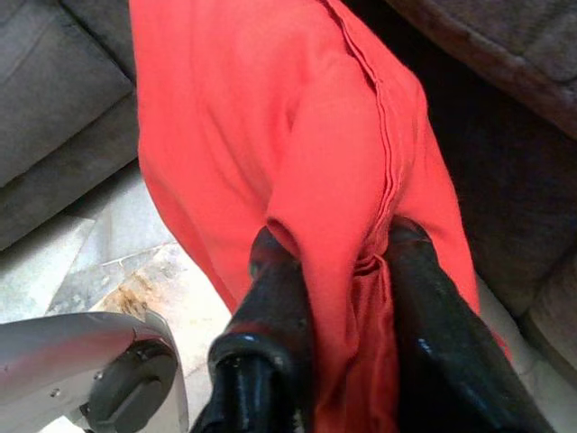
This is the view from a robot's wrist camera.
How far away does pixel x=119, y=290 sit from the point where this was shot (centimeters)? 74.8 centimeters
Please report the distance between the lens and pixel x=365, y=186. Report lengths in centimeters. 7.2 centimeters
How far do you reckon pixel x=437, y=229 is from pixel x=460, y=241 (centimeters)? 1.3 centimeters
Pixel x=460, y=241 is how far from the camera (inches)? 3.8 inches
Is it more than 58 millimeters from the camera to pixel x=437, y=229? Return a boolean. true
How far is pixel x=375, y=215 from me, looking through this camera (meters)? 0.071 meters
